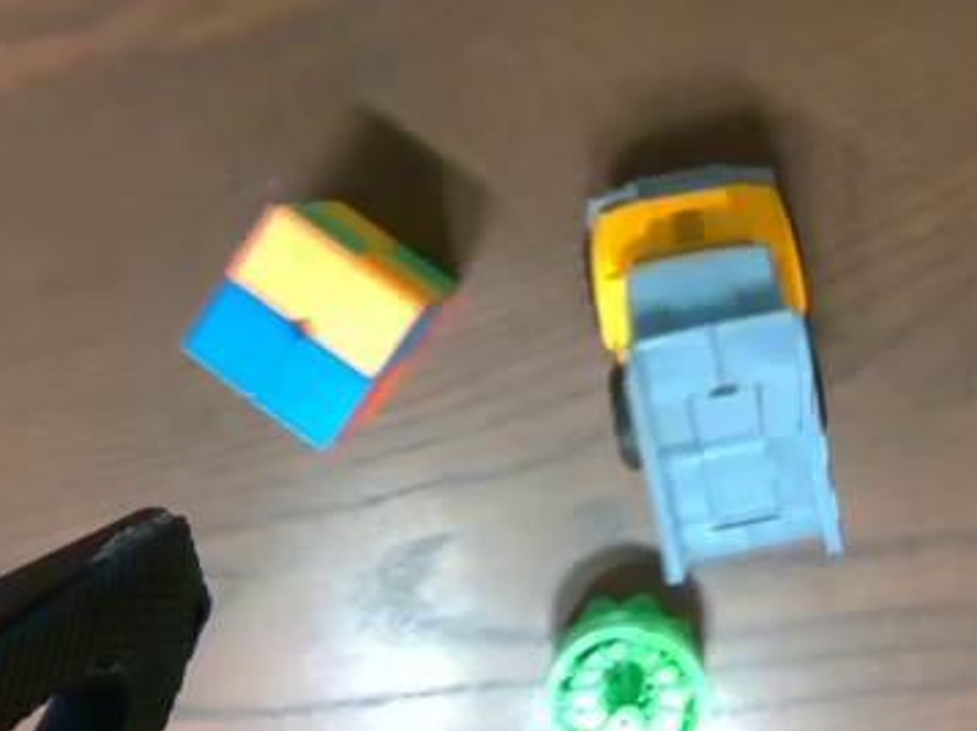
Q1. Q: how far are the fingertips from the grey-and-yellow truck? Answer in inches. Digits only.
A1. 4.7

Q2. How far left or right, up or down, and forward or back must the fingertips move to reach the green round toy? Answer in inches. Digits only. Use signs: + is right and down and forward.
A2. +0.2, +6.3, +4.8

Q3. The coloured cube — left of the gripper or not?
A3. Yes.

